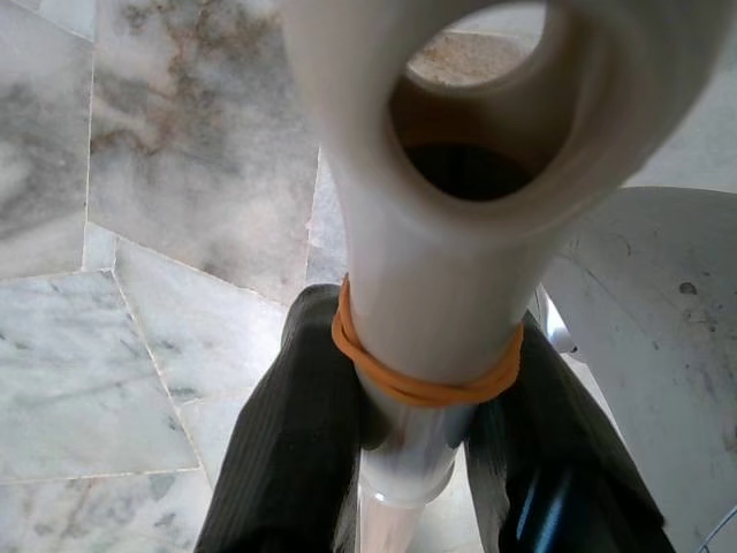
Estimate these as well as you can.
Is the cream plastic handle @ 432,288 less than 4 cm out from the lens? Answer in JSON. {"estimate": false}
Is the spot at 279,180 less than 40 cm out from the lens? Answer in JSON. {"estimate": false}
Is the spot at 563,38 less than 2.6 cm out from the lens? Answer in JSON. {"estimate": false}
